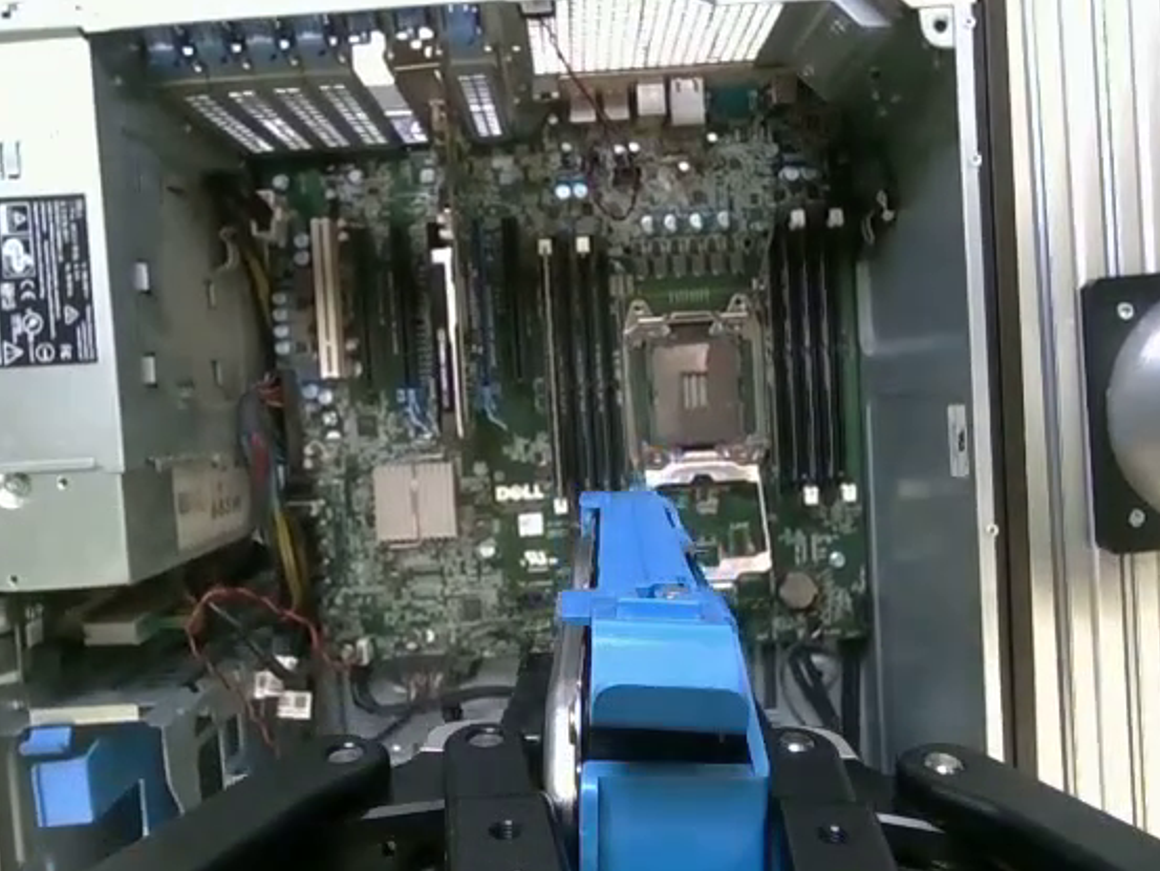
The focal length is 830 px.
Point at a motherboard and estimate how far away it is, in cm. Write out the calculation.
Location: (559, 313)
Edge pixels: (292, 396), (854, 368)
Size in pixels = sqrt((854 - 292)**2 + (396 - 368)**2) = 563 px
Real size ~ 31.2 cm
Distance from the camera = focal length * real size / size in pixels = 830 * 31.2 / 563 = 46.0 cm
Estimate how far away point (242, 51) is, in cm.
33.4
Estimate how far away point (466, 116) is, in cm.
41.5
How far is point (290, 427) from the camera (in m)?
0.46
